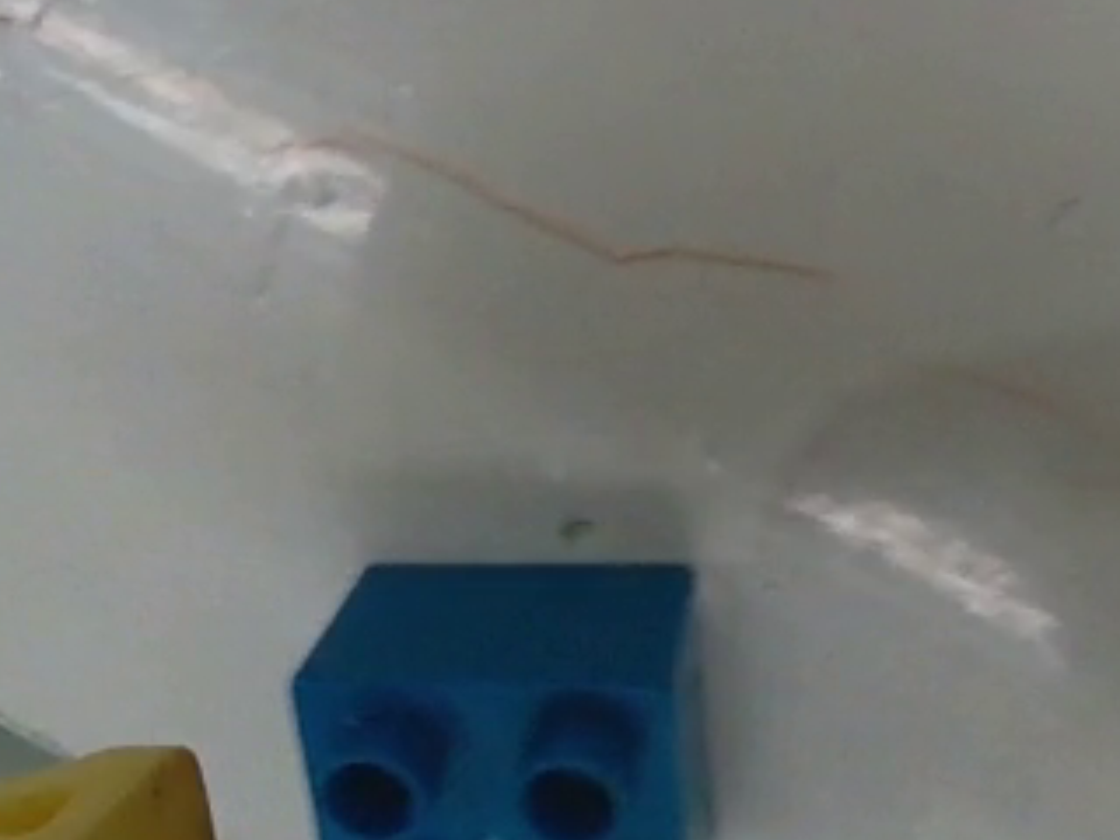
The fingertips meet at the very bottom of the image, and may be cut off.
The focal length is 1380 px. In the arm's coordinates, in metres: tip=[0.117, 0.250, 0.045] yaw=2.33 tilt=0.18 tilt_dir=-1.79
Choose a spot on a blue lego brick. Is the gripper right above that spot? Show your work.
Blue lego brick: pixel (498, 712)
Where the gripper would land: (710, 652)
Error right in the image ≈ -0.017 m
Error up in the image ≈ -0.003 m
Image right, in the arm's axes = (cos(yaw), sin(yaw)) = (cos(2.33), sin(2.33)) = (-0.688, 0.725)
Image up, in the arm's axes = (-sin(yaw), cos(yaw)) = (-0.725, -0.688)
Move = error right × image right + error up × image up = -0.017 × (-0.688, 0.725) + (-0.003) × (-0.725, -0.688) = (0.014, -0.010) m
New position = tip + move = (0.117, 0.250) + (0.014, -0.010) = (0.131, 0.240) m
Length of the move = √(0.014² + (-0.010)²) = 0.017 m
Lined up (within 0.02 m)? 0.017 < 0.02, so yes
